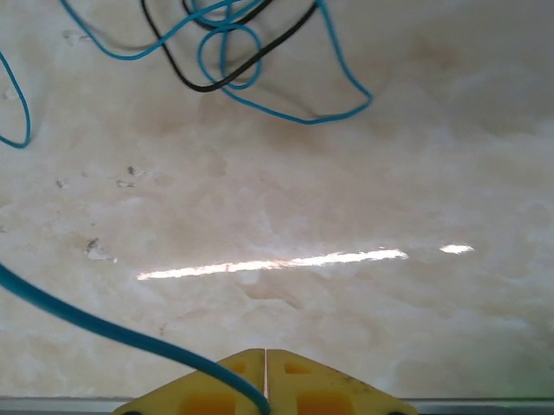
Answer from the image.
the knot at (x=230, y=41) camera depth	18.2cm
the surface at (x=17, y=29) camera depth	19.9cm
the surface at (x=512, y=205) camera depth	17.8cm
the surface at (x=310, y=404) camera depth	7.0cm
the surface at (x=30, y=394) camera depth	26.0cm
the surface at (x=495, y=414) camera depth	20.6cm
